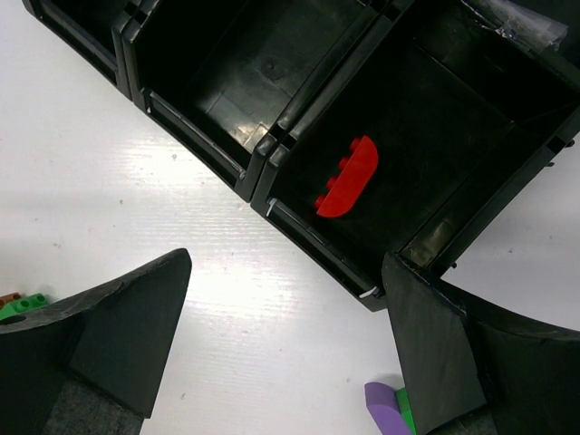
> In a horizontally flipped copy of this photo, which side of the small green brick at <16, 305> would the purple curved brick at <381, 405> be on: left or right?
Left.
> Would the small green brick at <16, 305> have a bigger row number than the purple curved brick at <381, 405> in an image array where row 0 is the top?
No.
> A scan reads the image's pixels row by row starting from the bottom. Which does it reach first, the small green brick at <16, 305> or the purple curved brick at <381, 405>?
The purple curved brick.
